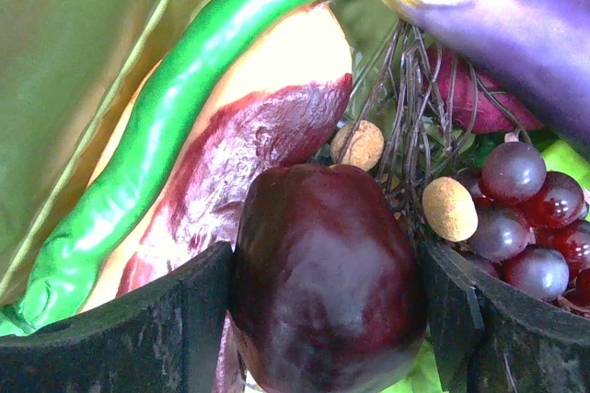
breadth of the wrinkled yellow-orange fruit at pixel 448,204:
16 mm
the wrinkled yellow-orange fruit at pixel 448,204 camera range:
127 mm
